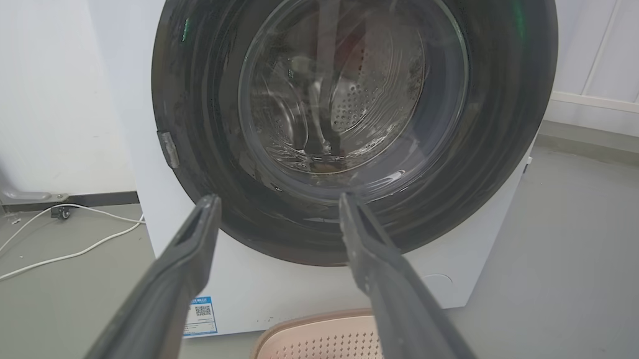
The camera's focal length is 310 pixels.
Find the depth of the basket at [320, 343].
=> 53.6 cm
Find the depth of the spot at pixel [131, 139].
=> 37.7 cm
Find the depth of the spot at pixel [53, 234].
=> 91.1 cm
